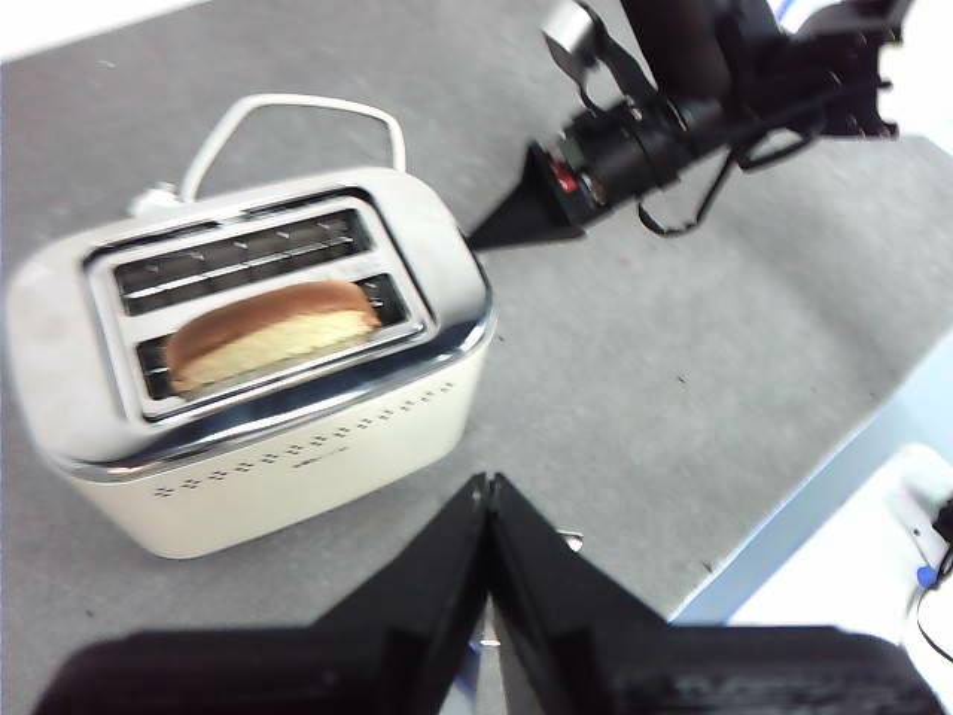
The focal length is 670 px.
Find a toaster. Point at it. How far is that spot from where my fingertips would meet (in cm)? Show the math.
Where the fingertips would meet: at (493, 520), depth ≈ 12.3 cm
Toaster: at (200, 472), depth ≈ 34.0 cm
Ahead = object depth − fingertip depth = 34.0 − 12.3 = 21.7 cm
Right of the fingertips ≈ -14.5 cm
Down from the fingertips ≈ 2.8 cm
Distance = √(ahead² + right² + down²) = √(21.7² + (-14.5)² + 2.8²) = 26.2 cm
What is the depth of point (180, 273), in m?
0.39
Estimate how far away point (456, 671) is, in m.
0.09
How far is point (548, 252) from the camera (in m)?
0.65
